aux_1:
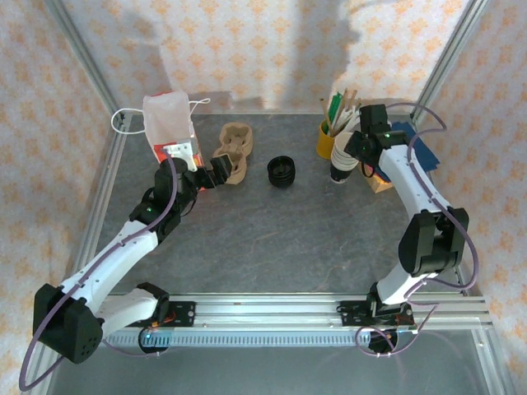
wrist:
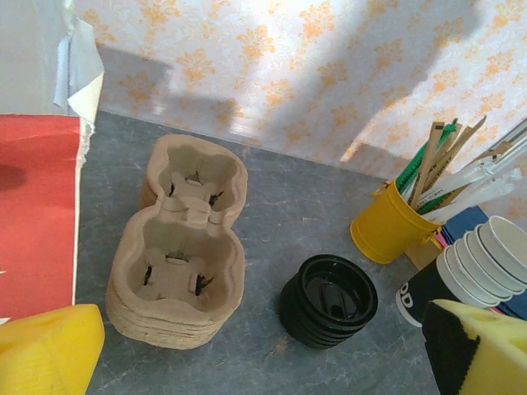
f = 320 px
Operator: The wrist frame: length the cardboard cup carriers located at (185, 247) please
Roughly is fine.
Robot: 219 millimeters
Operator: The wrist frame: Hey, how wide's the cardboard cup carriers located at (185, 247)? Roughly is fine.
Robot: 107 millimeters
